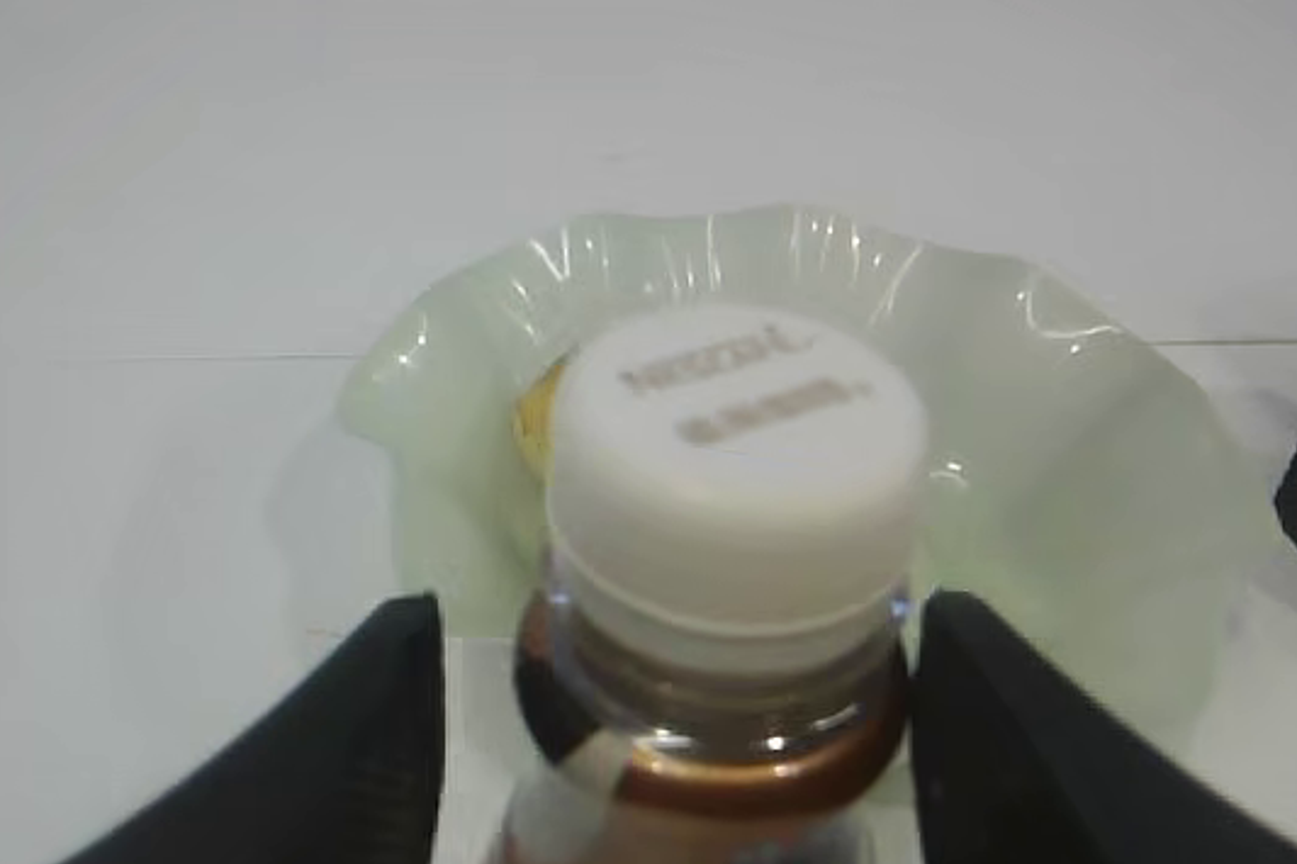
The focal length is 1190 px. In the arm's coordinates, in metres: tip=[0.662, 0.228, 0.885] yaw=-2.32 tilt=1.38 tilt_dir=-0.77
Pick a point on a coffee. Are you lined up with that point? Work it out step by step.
Coffee: pixel (733, 478)
Spot straight below the gripper: (681, 681)
Error right in the image ≈ 0.000 m
Error up in the image ≈ -0.013 m (as if seen from straight overhead; perspective puts the point's pixel above the landing spot)
Image right, in the arm's axes = (cos(yaw), sin(yaw)) = (cos(-2.32), sin(-2.32)) = (-0.681, -0.732)
Image up, in the arm's axes = (-sin(yaw), cos(yaw)) = (0.732, -0.681)
Move = error right × image right + error up × image up = 0.000 × (-0.681, -0.732) + (-0.013) × (0.732, -0.681) = (-0.010, 0.009) m
New position = tip + move = (0.662, 0.228) + (-0.010, 0.009) = (0.652, 0.237) m
Length of the move = √((-0.010)² + 0.009²) = 0.013 m
Lined up (within 0.02 m)? 0.013 < 0.02, so yes
